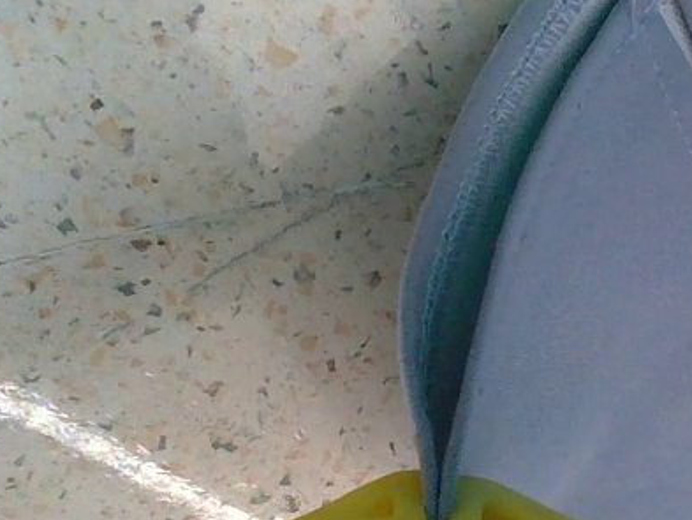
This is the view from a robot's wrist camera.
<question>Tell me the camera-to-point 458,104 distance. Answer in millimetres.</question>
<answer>129 mm.</answer>
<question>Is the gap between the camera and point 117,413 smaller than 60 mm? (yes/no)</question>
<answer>No.</answer>
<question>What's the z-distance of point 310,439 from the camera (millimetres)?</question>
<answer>144 mm.</answer>
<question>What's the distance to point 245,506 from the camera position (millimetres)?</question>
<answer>144 mm.</answer>
